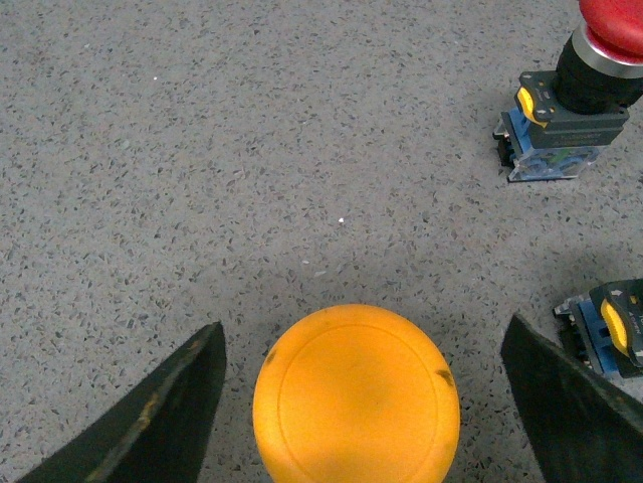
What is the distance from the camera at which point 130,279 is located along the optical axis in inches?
6.36

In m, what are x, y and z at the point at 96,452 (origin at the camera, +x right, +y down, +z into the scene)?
(-0.034, 0.031, 0.060)

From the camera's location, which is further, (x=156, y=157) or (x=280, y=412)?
(x=156, y=157)

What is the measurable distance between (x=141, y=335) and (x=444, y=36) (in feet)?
0.716

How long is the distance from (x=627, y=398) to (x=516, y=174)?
0.123 metres

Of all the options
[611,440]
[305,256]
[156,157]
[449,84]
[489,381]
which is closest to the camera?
[611,440]

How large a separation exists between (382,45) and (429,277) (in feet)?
0.453

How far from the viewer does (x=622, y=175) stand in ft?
0.602

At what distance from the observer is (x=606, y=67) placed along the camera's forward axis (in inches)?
5.10

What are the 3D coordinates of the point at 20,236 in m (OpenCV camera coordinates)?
(-0.129, -0.005, 0.170)

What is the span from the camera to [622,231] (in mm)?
170

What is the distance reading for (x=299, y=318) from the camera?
0.507 feet

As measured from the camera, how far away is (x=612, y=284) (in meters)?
0.121

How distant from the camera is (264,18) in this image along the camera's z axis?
0.763ft

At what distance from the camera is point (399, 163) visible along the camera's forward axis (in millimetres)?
186

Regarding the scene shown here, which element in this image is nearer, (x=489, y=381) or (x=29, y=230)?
(x=489, y=381)

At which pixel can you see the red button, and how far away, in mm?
[603,71], 131 mm

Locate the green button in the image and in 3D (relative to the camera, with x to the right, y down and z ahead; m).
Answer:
[612, 328], at (0.087, 0.024, 0.118)
